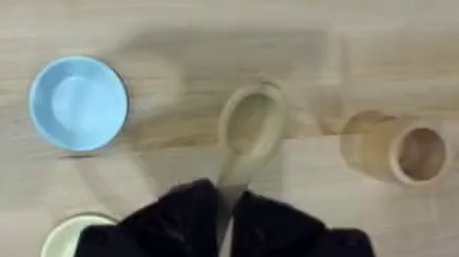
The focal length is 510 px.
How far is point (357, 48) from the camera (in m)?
0.469
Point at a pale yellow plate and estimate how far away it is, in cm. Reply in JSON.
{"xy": [60, 246], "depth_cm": 43.8}
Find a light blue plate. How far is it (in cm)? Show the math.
Pixel: (79, 92)
Edge pixels: (30, 104), (128, 104)
Apparent span = 128 − 30 = 98 px
Physical span ≈ 7.9 cm
Distance = focal length × physical span ÷ apparent span = 510 × 7.9 ÷ 98 = 41.1 cm
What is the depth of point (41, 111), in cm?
42.3
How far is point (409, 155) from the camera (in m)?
0.472
